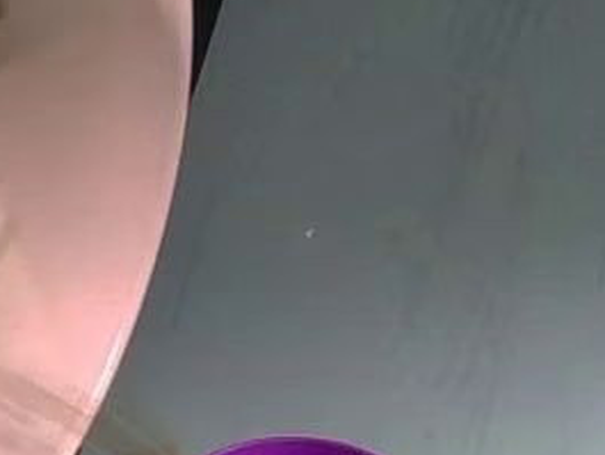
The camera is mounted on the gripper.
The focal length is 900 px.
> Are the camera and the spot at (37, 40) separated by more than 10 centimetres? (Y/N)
Y.
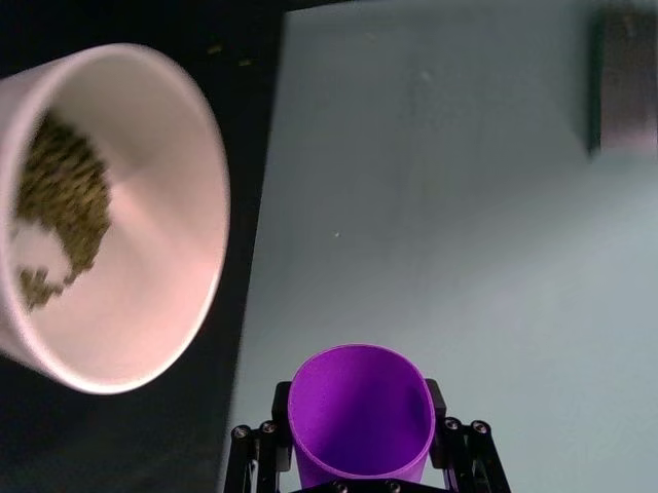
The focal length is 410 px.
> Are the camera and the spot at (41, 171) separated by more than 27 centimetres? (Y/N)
N.
